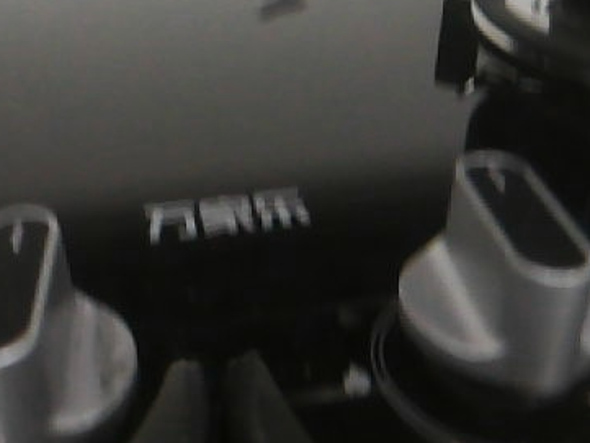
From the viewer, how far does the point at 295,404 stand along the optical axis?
17.5 centimetres

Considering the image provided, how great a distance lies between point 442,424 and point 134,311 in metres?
0.079

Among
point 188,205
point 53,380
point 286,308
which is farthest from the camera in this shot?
point 188,205

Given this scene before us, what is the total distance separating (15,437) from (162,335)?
0.199 feet

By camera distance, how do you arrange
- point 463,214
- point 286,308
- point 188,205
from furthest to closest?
point 188,205
point 286,308
point 463,214

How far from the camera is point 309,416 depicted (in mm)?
173

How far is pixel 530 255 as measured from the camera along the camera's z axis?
0.153 metres

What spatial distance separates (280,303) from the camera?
0.203 metres

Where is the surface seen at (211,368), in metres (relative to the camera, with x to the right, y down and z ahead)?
(-0.019, 0.034, 0.184)

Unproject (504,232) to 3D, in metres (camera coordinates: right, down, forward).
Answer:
(0.039, 0.002, 0.158)

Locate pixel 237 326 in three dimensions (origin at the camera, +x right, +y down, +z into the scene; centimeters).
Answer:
(-1.4, 2.5, 19.6)

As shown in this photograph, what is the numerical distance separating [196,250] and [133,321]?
0.032 m

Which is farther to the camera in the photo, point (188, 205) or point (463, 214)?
point (188, 205)

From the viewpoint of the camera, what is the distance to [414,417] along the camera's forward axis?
173 millimetres

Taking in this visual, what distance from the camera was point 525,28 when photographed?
1.087 ft

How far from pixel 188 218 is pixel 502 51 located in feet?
0.535

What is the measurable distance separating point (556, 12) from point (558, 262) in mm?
222

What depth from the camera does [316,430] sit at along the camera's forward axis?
6.68 inches

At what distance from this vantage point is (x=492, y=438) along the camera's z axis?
16.9cm

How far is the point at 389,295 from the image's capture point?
0.205m

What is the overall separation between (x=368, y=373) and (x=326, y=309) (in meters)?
0.023

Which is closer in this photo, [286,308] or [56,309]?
[56,309]
